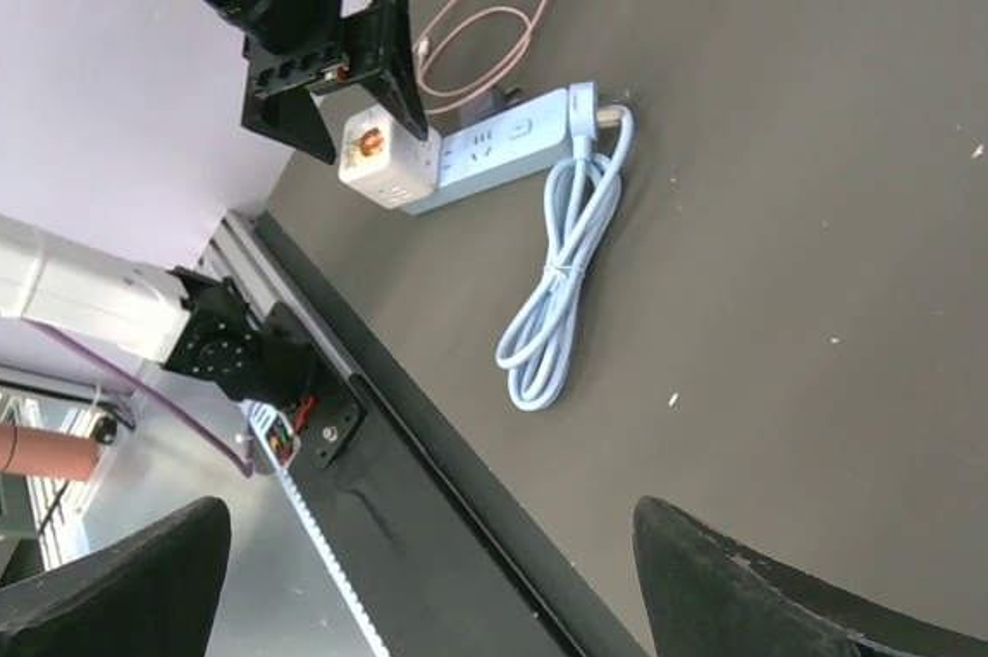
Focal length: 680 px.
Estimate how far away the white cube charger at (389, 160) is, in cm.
52.5
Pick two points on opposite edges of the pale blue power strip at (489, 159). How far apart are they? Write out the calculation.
Actual size ≈ 5.1 cm
Opposite edges: (475, 125), (500, 185)
Apparent size = √((500 − 475)² + (185 − 125)²) = 65 px
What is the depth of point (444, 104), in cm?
58.7
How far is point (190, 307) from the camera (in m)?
0.51
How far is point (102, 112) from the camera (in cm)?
69.1
